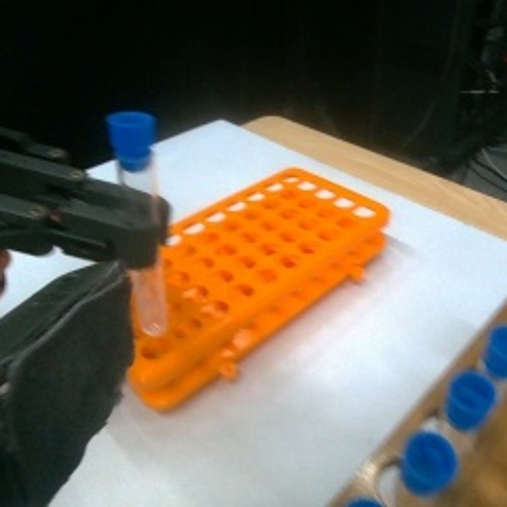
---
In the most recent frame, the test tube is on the right.
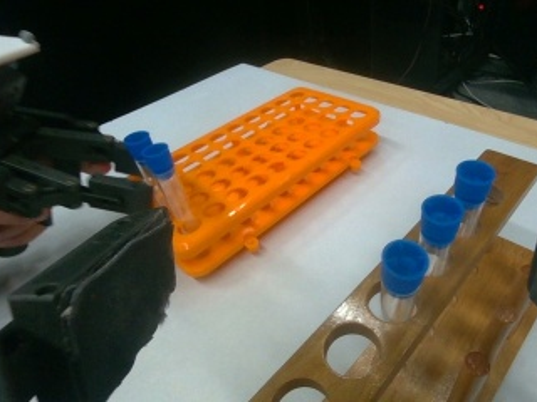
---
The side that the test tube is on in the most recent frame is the right.
